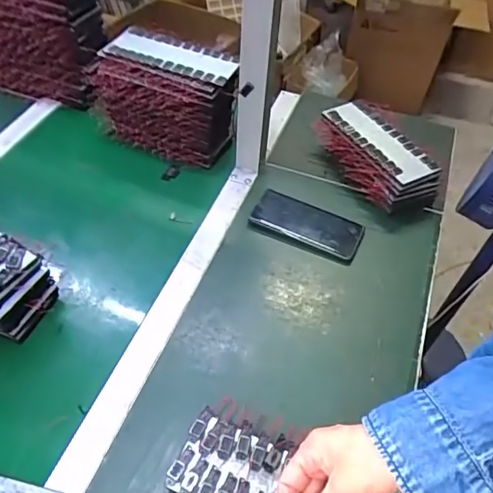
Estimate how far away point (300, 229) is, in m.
0.728
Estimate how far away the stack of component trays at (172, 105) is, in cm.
80.2
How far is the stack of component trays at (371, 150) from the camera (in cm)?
80.1
